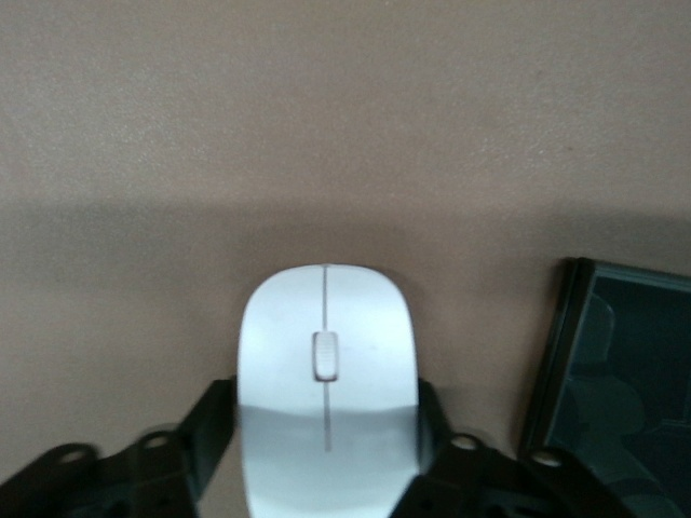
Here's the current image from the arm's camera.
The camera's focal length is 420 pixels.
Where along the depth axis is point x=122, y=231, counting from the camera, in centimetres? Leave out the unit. 14.2
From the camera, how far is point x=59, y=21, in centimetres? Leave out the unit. 13.2
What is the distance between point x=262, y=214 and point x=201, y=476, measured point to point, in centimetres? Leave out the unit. 8.5
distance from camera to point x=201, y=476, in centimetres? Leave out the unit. 12.9
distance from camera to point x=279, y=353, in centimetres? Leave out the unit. 12.7
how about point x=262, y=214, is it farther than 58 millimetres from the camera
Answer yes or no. Yes
